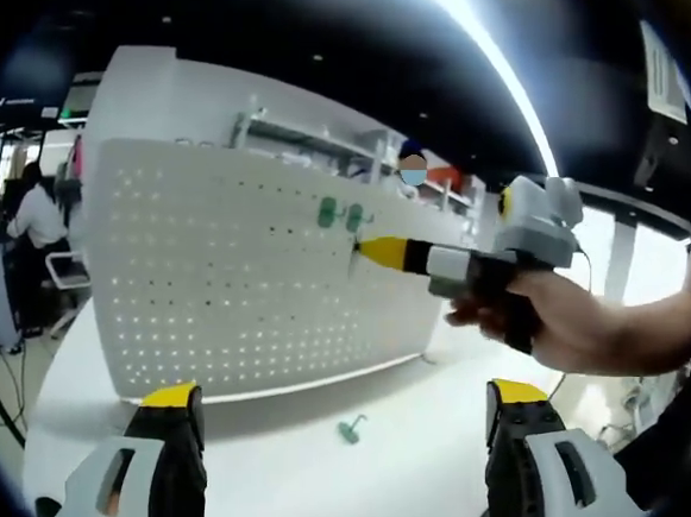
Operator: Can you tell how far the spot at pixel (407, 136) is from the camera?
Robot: Around 364.5 cm.
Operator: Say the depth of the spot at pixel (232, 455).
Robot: Around 23.3 cm.
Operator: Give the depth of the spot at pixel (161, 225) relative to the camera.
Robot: Around 23.4 cm.
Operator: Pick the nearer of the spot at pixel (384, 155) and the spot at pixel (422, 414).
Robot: The spot at pixel (422, 414).
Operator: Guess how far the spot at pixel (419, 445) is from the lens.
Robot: Around 31.6 cm.
